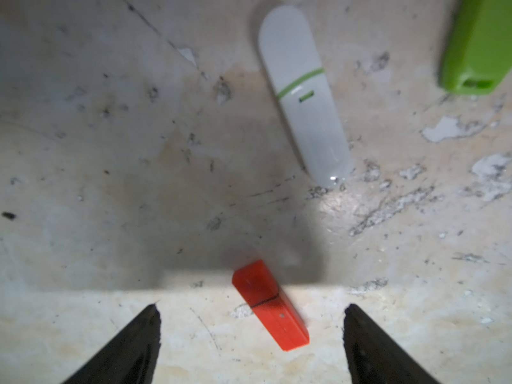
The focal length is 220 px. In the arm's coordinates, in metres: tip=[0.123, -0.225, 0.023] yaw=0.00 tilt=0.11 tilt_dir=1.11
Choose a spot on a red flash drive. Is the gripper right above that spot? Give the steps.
Red flash drive: at (254, 282)
Where the gripper would land: (258, 295)
Offset right in the picture ≈ -0.002 m
Offset up in the picture ≈ 0.007 m
Picture right, in the arm's axes = (cos(yaw), sin(yaw)) = (cos(0.00), sin(0.00)) = (1.000, 0.000)
Picture up, in the arm's axes = (-sin(yaw), cos(yaw)) = (0.000, 1.000)
Move = offset right · picture right + offset up · picture up = -0.002 · (1.000, 0.000) + 0.007 · (0.000, 1.000) = (-0.002, 0.007) m
New position = tip + move = (0.123, -0.225) + (-0.002, 0.007) = (0.121, -0.218) m
Length of the move = √((-0.002)² + 0.007²) = 0.007 m
Lined up (within 0.02 m)? 0.007 < 0.02, so yes
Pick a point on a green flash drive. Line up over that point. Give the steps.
Green flash drive: at (493, 27)
Where the gripper would land: (258, 295)
Offset right in the picture ≈ 0.070 m
Offset up in the picture ≈ 0.101 m
Picture right, in the arm's axes = (cos(yaw), sin(yaw)) = (cos(0.00), sin(0.00)) = (1.000, 0.000)
Picture up, in the arm's axes = (-sin(yaw), cos(yaw)) = (0.000, 1.000)
Move = offset right · picture right + offset up · picture up = 0.070 · (1.000, 0.000) + 0.101 · (0.000, 1.000) = (0.070, 0.101) m
New position = tip + move = (0.123, -0.225) + (0.070, 0.101) = (0.193, -0.124) m
Length of the move = √(0.070² + 0.101²) = 0.123 m
Lined up to begin with (within 0.02 m)? 0.123 ≥ 0.02, so no
